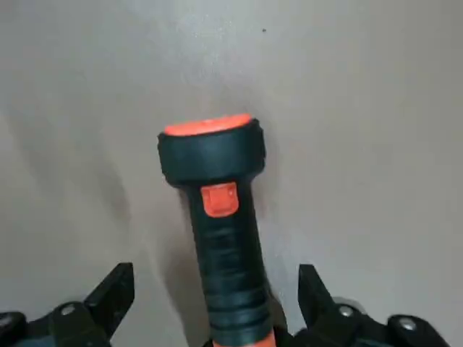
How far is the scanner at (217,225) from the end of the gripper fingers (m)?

0.044 metres.

